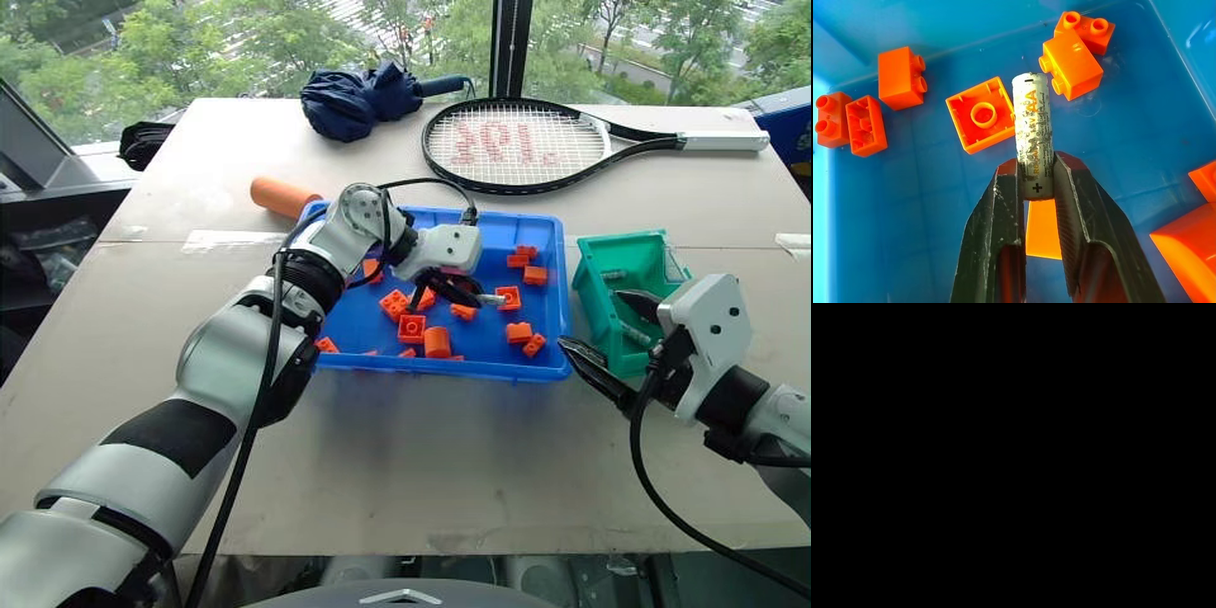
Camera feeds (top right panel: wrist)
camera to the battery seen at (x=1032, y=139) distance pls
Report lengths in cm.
Estimated at 9 cm.
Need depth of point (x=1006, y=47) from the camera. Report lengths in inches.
Approximately 6 in.
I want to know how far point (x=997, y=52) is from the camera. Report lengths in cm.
Point (x=997, y=52) sits about 15 cm away.
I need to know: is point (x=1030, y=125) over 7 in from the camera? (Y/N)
N
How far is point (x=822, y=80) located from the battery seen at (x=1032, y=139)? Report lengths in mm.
Around 145 mm.
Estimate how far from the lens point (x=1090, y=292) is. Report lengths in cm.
About 7 cm.
